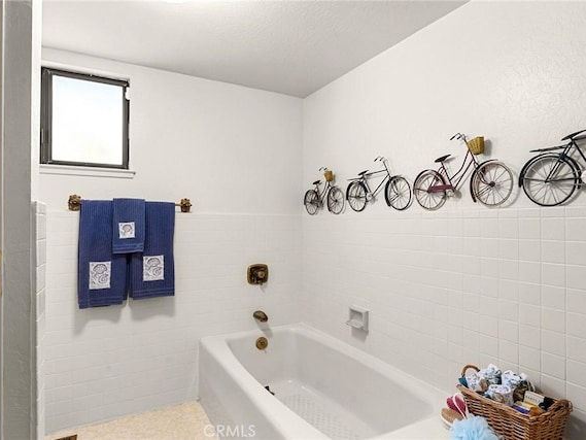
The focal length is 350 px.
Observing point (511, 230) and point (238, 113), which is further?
point (238, 113)

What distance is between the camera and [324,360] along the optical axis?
8.45ft

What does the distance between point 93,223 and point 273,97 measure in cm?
169

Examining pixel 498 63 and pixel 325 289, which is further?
pixel 325 289

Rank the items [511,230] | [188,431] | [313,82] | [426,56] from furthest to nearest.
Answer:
[313,82], [188,431], [426,56], [511,230]

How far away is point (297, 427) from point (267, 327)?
4.54ft

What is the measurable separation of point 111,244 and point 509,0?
2.58m

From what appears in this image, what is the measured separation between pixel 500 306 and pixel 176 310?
2100mm

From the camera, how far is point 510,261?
150 cm

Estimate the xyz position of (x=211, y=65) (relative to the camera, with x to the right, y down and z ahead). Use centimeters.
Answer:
(-57, -110, 250)

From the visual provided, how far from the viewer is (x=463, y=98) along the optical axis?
1714 mm

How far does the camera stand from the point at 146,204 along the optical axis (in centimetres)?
247

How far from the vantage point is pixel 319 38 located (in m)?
2.09

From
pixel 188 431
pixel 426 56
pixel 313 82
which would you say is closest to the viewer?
pixel 426 56

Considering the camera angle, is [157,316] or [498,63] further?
[157,316]

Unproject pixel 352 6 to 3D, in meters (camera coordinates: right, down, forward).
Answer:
(0.31, -1.09, 1.77)

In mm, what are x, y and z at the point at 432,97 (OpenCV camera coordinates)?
(766, -674, 1887)

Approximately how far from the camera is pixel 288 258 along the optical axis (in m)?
3.02

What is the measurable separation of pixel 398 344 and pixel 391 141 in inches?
49.1

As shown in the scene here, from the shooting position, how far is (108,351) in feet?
7.88

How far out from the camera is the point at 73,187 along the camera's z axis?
2320 mm

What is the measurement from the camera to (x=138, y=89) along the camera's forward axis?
2510mm

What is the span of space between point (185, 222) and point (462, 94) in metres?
2.00
